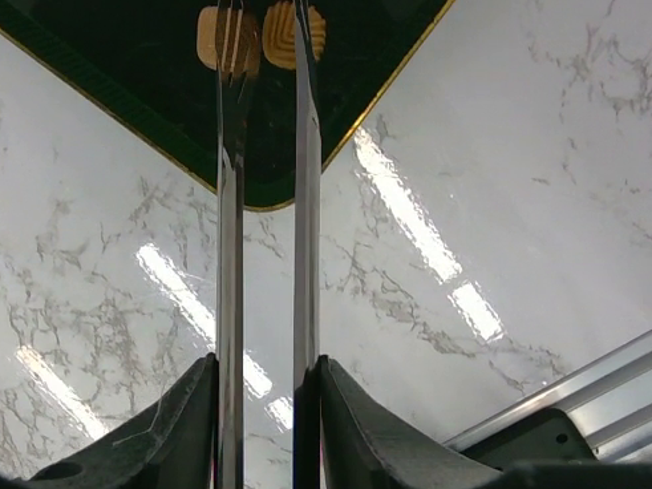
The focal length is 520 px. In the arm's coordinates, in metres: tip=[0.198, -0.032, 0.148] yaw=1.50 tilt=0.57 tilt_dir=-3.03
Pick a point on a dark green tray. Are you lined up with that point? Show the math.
Dark green tray: at (113, 35)
Where the gripper would land: (296, 257)
Offset right in the image: about -0.089 m
Offset up in the image: about 0.110 m
Image right, in the arm's axes = (cos(yaw), sin(yaw)) = (cos(1.50), sin(1.50)) = (0.071, 0.997)
Image up, in the arm's axes = (-sin(yaw), cos(yaw)) = (-0.997, 0.071)
Move = offset right * image right + offset up * image up = -0.089 * (0.071, 0.997) + 0.110 * (-0.997, 0.071) = (-0.116, -0.081) m
Goal = tip + move = (0.198, -0.032) + (-0.116, -0.081) = (0.082, -0.113) m
Distance to move = sqrt((-0.116)^2 + (-0.081)^2) = 0.141 m
Lined up (within 0.02 m)? 0.141 >= 0.02, so no
